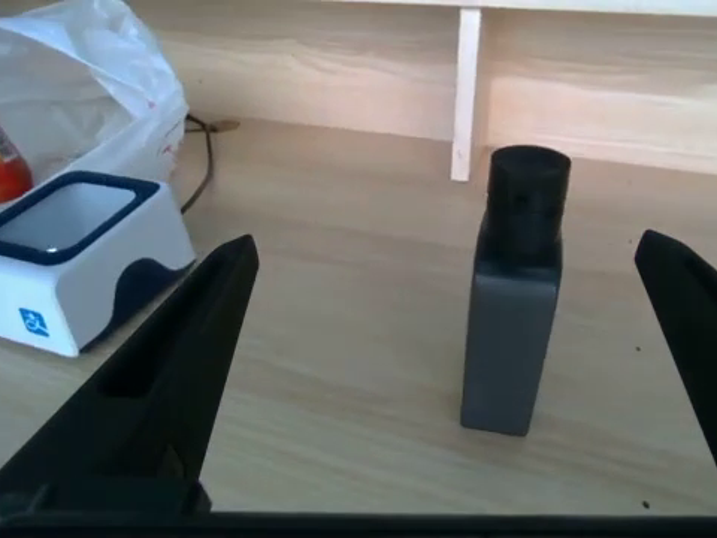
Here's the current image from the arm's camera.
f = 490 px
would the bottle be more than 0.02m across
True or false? True.
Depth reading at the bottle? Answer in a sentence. From the lens, the bottle is about 0.207m away.
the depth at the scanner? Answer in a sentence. The scanner sits 0.274m from the camera.
